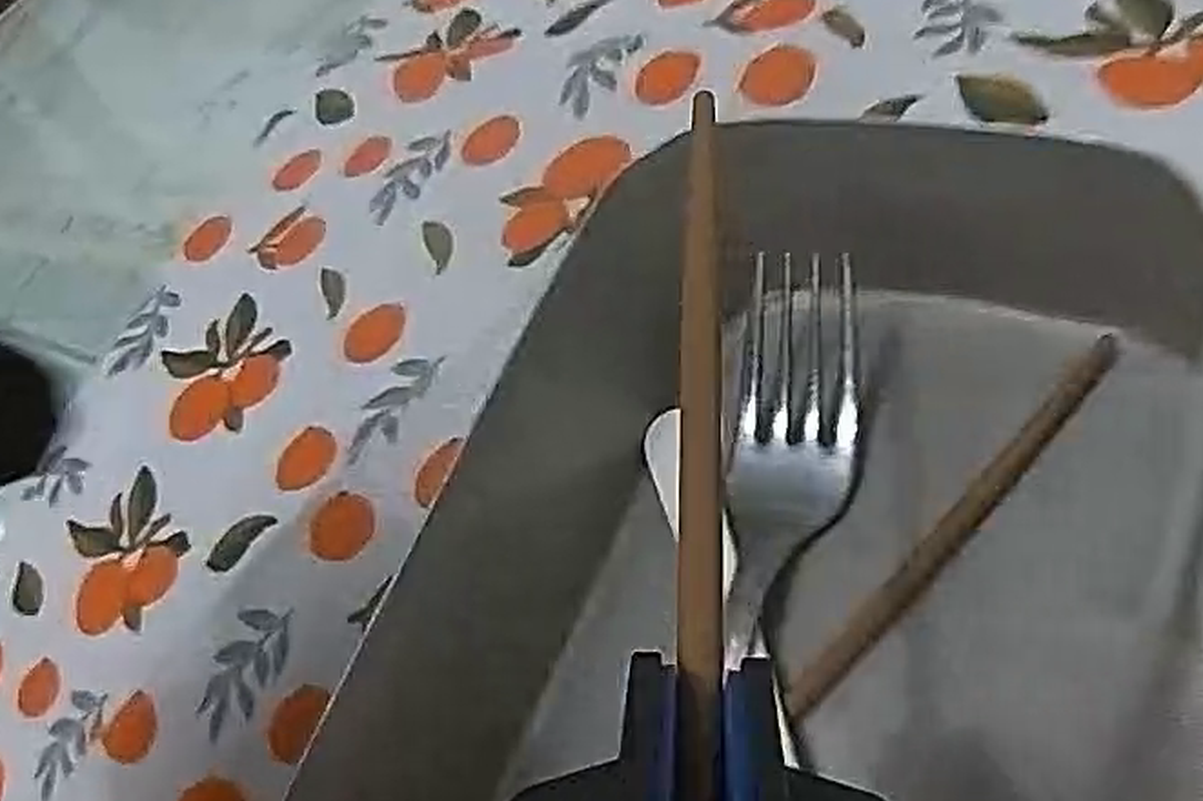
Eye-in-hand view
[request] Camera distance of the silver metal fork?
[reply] 0.232 m
